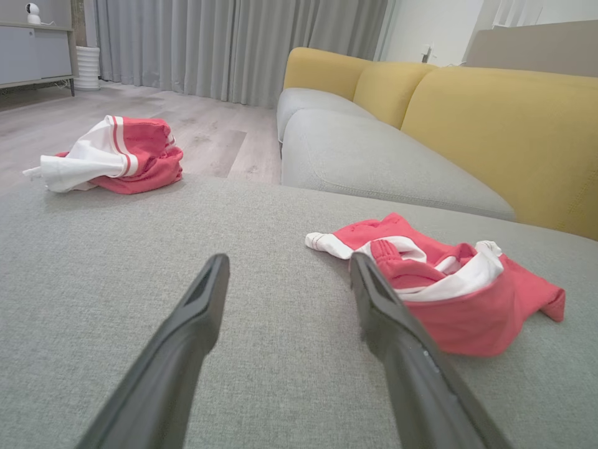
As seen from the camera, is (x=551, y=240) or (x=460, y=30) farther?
(x=460, y=30)

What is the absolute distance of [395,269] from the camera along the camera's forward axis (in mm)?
198

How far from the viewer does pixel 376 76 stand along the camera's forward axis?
2203 mm

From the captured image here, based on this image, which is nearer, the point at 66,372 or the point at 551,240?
the point at 66,372

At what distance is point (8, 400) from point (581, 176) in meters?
0.986

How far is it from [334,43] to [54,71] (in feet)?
8.713

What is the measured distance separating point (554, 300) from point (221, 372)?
0.321 metres

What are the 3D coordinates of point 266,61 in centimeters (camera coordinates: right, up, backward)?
(-36.2, 180.9, -342.6)

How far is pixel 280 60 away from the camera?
343.7 centimetres

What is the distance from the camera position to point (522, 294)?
0.999 ft

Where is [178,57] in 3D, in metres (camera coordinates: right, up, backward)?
(-1.324, 1.843, -3.344)

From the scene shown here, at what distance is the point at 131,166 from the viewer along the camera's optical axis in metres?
0.363

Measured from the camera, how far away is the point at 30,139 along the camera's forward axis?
4.812 ft

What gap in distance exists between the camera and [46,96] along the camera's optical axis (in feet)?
7.574

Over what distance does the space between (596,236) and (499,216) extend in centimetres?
21.9

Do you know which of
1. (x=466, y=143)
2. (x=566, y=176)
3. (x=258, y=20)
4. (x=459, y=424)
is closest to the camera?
(x=459, y=424)

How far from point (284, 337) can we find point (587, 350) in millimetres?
286

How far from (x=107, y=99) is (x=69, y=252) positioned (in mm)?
2940

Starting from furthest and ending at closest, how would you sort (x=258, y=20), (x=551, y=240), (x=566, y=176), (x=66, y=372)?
(x=258, y=20)
(x=566, y=176)
(x=551, y=240)
(x=66, y=372)

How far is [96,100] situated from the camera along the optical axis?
8.055ft

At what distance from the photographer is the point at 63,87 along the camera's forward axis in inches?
104.19

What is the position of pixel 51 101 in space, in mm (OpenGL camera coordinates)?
(-1834, 913, -2172)

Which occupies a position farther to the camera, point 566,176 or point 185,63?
point 185,63
